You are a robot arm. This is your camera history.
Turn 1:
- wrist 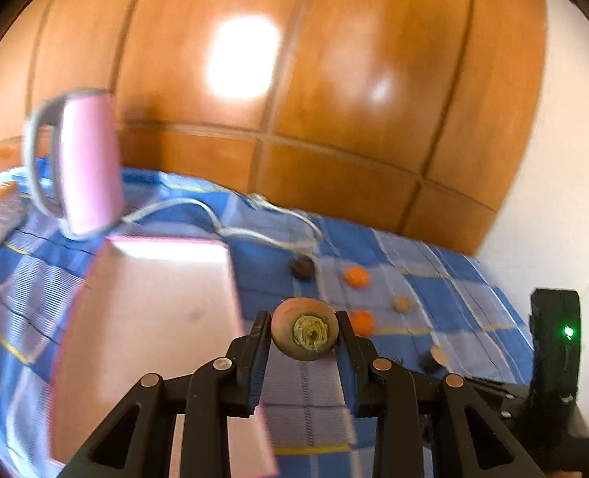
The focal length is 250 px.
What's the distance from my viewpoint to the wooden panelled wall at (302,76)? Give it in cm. Approx. 40.3 cm
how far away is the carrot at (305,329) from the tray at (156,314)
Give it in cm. Approx. 21.9 cm
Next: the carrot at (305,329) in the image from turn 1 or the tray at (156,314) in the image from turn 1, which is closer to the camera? The carrot
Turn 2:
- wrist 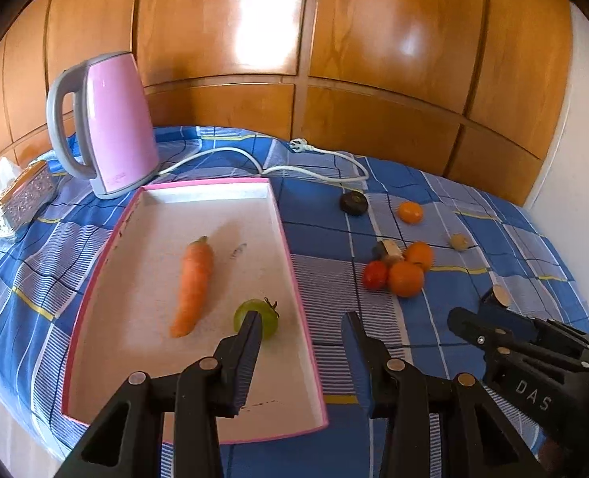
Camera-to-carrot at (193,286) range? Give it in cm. Approx. 17.9 cm
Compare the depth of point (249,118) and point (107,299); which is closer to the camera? Point (107,299)
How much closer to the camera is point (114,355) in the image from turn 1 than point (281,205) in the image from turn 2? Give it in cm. 15.0 cm
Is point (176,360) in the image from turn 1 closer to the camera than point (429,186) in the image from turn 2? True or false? True
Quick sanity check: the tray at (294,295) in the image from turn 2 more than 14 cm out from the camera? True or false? True
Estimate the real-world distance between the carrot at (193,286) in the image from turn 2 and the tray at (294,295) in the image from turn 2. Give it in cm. Approx. 8.1 cm
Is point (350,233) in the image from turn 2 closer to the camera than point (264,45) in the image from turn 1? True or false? True
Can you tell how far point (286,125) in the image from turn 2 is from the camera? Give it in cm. Approx. 47.3 cm
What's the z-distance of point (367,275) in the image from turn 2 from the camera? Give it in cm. Approx. 22.6 cm
